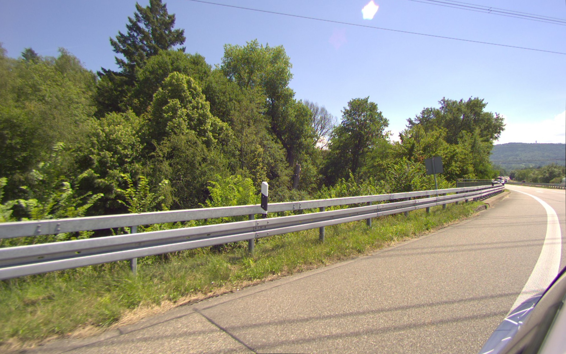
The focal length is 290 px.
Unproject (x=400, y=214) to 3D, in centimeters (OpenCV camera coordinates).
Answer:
(411, 132, 988)

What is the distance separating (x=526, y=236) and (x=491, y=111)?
1992 inches

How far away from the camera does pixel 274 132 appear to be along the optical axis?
53985mm

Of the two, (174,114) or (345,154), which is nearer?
(174,114)

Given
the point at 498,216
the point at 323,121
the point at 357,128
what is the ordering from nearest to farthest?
the point at 498,216 < the point at 357,128 < the point at 323,121

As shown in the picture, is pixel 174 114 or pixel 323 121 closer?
pixel 174 114

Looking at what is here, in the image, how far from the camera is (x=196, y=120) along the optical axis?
26856 mm

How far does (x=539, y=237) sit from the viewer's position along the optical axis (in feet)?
24.2

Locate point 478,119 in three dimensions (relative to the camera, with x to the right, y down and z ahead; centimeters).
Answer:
(3262, -852, 4779)

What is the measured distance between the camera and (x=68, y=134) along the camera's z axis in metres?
23.4

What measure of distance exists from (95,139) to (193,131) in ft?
24.6

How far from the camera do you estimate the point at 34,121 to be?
73.3 feet

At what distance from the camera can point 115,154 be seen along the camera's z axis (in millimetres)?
22979

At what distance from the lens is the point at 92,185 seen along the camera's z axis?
79.2 ft

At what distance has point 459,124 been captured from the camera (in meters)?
49.0

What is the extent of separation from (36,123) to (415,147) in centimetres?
3323

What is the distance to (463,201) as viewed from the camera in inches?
587

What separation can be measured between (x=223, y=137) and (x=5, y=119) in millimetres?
16315

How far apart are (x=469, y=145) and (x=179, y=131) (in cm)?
3718

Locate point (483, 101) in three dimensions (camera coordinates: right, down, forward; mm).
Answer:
(33603, -11475, 48015)

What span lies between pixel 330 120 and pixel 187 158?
47.9 m

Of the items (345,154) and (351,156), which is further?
(345,154)

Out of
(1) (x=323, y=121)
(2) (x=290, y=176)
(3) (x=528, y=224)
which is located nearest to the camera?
(3) (x=528, y=224)
